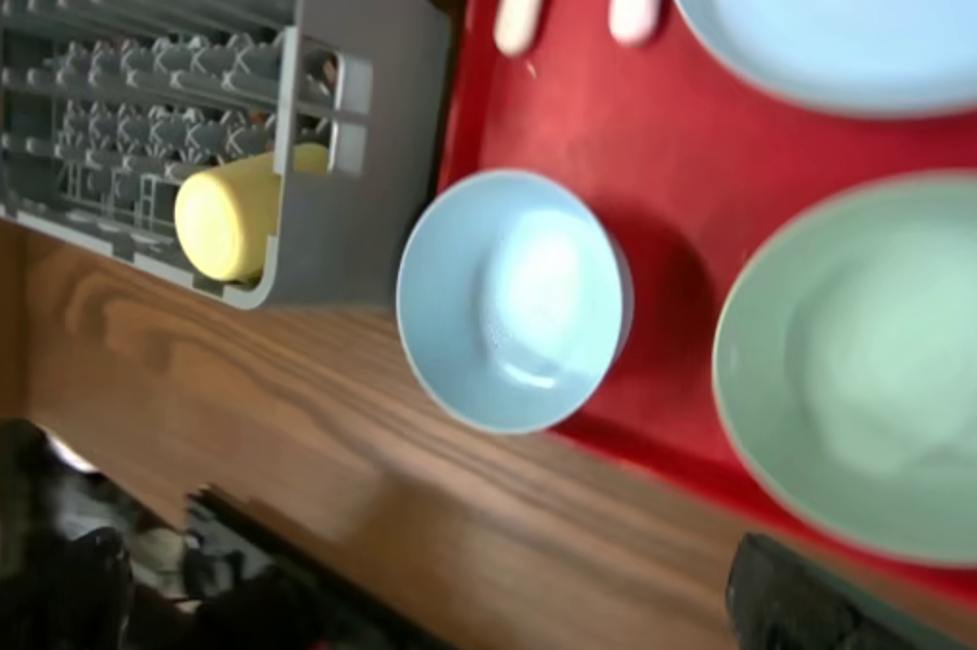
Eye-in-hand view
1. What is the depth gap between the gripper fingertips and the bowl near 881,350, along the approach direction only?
5.5in.
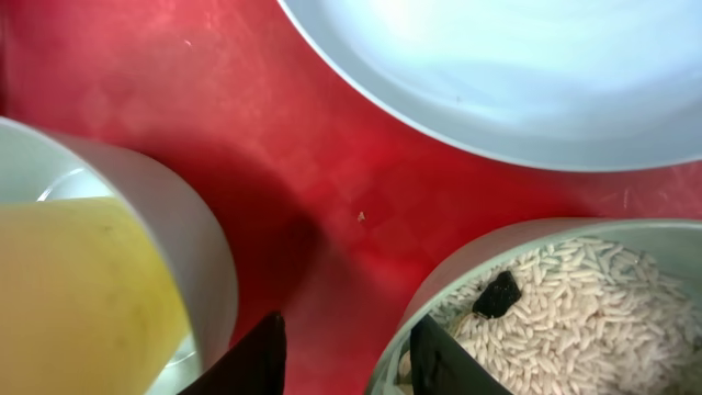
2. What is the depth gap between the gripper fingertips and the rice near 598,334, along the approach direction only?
0.6in.
